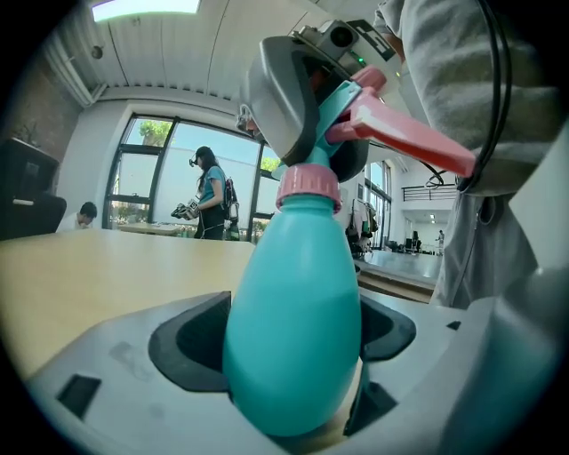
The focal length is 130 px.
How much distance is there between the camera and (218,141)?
2.15 m

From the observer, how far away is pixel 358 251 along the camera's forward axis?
334.2 centimetres

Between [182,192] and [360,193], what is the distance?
455.7 centimetres

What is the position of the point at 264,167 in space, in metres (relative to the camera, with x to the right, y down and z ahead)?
(-0.446, -1.215, 2.585)

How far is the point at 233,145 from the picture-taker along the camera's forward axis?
2291mm

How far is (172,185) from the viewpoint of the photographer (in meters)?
1.82

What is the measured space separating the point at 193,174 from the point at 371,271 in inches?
148.98

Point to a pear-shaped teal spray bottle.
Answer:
(293, 330)

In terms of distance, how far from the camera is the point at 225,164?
2260mm

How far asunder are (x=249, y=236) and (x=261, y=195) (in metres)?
0.86

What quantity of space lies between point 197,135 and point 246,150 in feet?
3.25

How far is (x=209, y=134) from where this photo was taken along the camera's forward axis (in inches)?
80.48

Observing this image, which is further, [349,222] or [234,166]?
[349,222]

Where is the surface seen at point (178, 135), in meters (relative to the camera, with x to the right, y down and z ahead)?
(-1.952, -1.657, 1.751)

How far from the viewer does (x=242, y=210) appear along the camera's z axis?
8.073ft

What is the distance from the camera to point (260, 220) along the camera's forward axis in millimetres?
2649
